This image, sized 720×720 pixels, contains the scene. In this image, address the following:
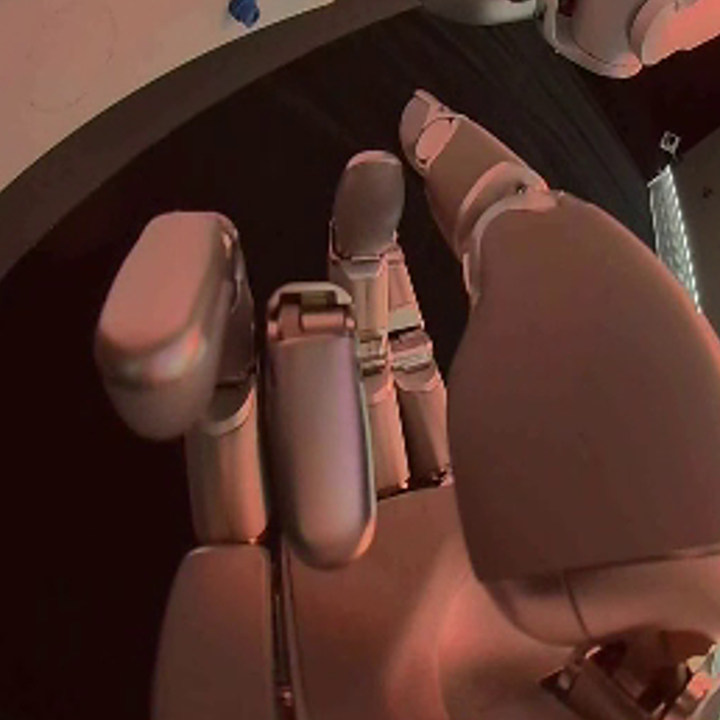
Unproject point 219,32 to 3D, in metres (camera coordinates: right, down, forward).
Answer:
(-0.132, -0.205, 0.259)

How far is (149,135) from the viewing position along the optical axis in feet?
0.965

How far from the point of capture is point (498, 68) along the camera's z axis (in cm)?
146.3

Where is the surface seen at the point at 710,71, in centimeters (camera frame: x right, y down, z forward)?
(233.3, -153.7, 143.9)

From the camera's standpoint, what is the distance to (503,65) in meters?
1.498

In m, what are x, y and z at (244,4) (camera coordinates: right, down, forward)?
(-0.107, -0.212, 0.239)

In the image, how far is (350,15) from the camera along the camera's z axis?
0.431 m

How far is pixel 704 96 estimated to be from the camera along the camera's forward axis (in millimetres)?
1555

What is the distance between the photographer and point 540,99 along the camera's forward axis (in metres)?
1.615

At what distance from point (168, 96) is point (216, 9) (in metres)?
0.075

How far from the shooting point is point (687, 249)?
156.2 centimetres

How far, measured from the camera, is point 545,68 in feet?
5.614

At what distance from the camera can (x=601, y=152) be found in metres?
1.869
